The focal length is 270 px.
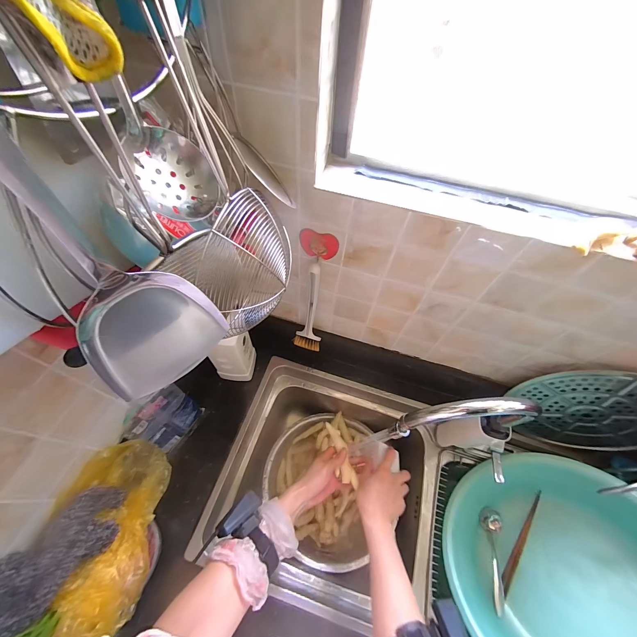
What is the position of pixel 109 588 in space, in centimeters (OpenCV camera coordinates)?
(-30.3, 39.0, 39.5)

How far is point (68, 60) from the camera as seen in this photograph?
0.379ft

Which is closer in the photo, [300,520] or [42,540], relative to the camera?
[42,540]

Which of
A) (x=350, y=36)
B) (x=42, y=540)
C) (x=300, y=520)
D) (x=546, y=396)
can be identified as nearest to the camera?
(x=350, y=36)

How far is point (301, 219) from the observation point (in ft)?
1.32

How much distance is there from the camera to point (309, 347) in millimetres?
594

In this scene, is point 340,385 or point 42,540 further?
point 340,385

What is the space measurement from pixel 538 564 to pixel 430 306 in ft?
2.01

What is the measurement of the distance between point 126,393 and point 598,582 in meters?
0.85

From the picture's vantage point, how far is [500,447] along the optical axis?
1.879 ft

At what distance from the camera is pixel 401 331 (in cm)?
55.3

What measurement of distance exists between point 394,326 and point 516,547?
21.58 inches

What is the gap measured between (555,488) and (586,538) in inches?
3.33

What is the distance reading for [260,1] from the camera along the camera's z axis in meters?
0.24

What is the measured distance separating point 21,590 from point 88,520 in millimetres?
82

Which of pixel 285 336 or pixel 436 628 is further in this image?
pixel 285 336

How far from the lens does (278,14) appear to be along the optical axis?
0.24m

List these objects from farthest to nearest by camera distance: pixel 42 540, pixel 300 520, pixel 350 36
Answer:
pixel 300 520, pixel 42 540, pixel 350 36

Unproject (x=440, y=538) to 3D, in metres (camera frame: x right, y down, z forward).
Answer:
(0.256, 0.461, 0.573)

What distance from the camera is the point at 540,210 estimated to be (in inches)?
13.53

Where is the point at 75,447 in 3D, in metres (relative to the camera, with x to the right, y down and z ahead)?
(-0.363, 0.192, 0.408)

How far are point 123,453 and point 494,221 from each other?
661 millimetres

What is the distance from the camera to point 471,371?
0.60 metres
